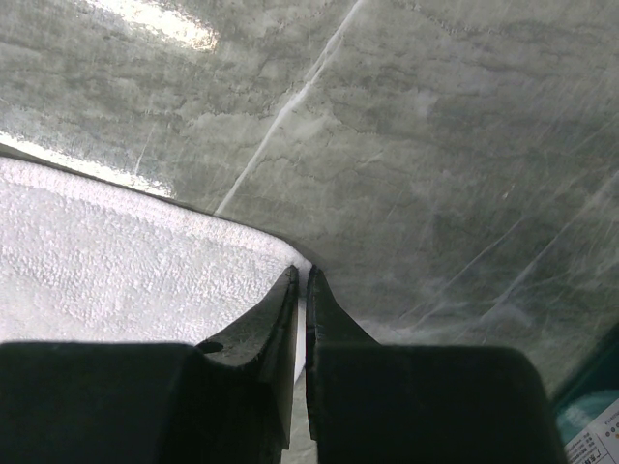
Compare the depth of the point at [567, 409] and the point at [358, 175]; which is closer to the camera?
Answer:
point at [358, 175]
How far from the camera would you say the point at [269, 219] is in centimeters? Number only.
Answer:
14.2
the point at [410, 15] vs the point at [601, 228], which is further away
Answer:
point at [601, 228]
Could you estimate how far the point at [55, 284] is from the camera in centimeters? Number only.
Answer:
14.8
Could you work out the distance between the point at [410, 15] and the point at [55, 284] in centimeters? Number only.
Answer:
16.1
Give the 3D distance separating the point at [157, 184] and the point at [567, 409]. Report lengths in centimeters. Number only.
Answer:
20.3
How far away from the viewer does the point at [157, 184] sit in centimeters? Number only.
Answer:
13.4
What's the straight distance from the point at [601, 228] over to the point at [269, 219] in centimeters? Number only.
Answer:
13.1
